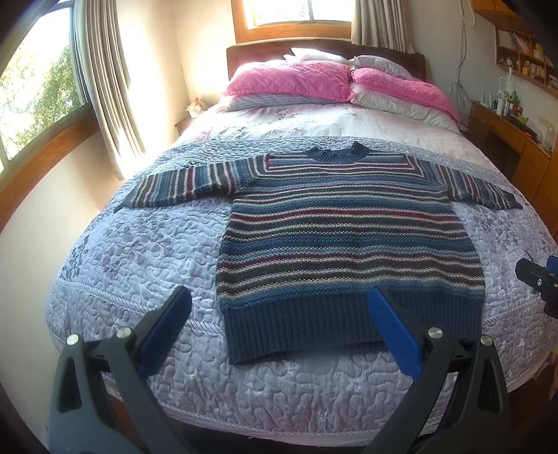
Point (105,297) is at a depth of 28.3 cm.
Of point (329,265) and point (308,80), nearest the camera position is point (329,265).
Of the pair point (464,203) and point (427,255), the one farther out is point (464,203).
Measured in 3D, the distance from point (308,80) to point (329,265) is 100.7 cm.
